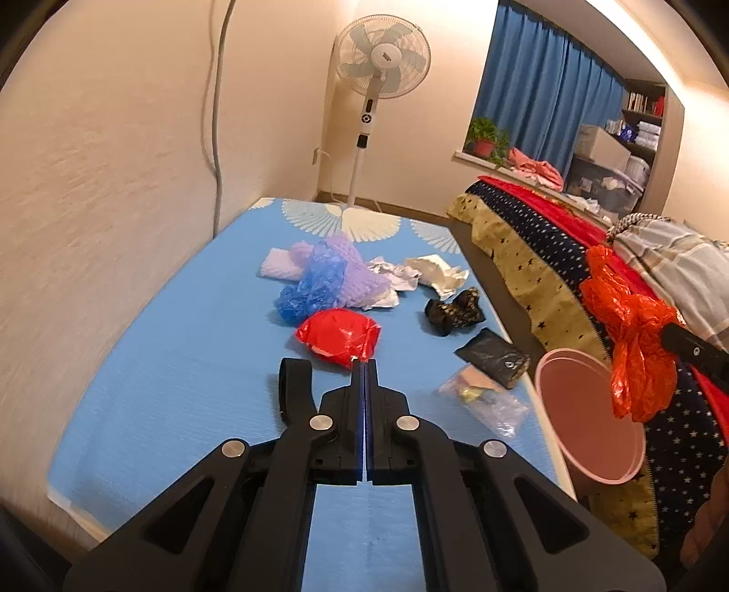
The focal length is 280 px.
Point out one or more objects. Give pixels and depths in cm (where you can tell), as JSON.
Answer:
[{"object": "bin", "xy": [588, 433], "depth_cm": 34.3}, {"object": "black pouch", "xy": [492, 353], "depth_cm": 31.9}, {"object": "black crumpled wrapper", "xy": [454, 310], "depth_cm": 34.5}, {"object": "red plastic ball", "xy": [340, 335], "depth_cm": 27.5}, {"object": "blue mat", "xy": [182, 364], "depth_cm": 22.1}, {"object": "clear bag", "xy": [488, 399]}]

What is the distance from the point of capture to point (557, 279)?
531 millimetres

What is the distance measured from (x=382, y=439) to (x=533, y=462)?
235 mm

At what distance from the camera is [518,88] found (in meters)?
1.575

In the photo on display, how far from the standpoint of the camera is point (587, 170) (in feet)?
5.540

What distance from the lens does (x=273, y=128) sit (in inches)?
21.32

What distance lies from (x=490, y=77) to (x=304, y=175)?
5.925 ft

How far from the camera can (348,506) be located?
0.161 metres

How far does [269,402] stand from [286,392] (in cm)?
2.6

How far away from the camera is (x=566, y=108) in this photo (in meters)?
1.560

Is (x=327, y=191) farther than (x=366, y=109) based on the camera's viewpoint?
Yes

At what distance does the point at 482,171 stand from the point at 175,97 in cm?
167.6

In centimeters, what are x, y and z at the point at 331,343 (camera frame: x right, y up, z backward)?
(-3.2, -4.4, -26.7)

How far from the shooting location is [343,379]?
0.855 feet

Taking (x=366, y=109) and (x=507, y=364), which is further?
(x=366, y=109)

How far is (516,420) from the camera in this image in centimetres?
24.3

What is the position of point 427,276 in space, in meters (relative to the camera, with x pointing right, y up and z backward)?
(0.094, 0.032, -0.419)

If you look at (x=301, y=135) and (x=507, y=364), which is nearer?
(x=507, y=364)
